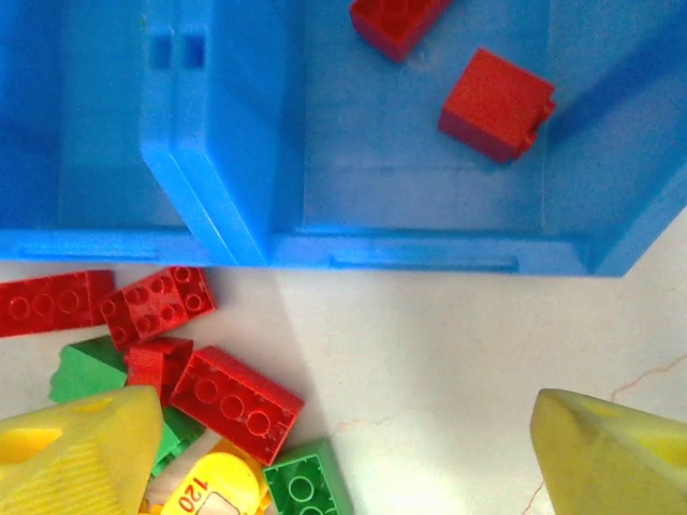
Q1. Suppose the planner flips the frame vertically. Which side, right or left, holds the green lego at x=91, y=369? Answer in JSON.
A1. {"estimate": "left"}

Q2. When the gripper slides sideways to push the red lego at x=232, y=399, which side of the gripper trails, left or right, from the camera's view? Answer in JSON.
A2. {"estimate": "right"}

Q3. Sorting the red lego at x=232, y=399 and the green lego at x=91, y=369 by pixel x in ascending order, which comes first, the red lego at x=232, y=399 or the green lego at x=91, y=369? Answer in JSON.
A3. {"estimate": "the green lego"}

